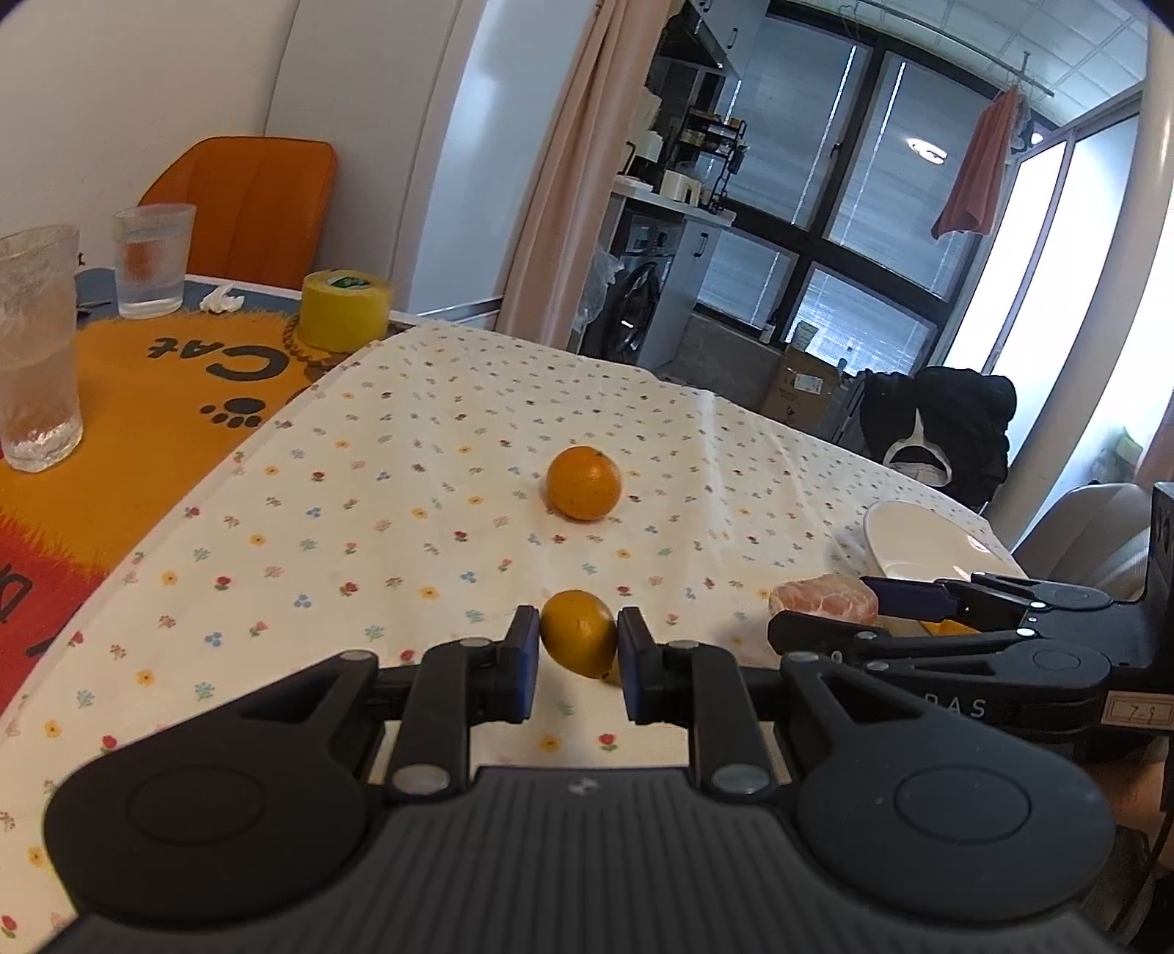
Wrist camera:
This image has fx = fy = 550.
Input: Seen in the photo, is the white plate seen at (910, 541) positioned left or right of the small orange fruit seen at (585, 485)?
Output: right
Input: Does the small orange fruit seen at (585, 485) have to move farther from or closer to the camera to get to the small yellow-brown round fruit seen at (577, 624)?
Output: closer
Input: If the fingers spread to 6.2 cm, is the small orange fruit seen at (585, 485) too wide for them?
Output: no
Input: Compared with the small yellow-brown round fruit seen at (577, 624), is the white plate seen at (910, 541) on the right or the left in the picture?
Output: right
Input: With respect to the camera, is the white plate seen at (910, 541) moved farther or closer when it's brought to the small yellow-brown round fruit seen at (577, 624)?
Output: closer
